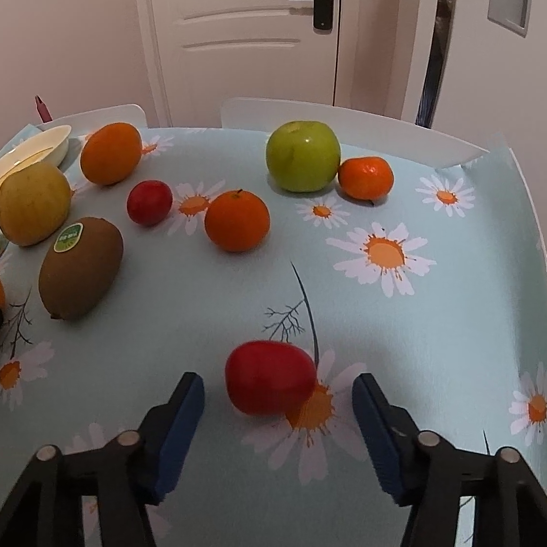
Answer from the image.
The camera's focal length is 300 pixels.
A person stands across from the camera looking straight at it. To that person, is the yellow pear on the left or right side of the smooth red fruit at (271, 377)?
right
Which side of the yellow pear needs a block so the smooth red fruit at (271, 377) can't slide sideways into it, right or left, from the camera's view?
right
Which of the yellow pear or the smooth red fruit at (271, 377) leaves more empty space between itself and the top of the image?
the smooth red fruit
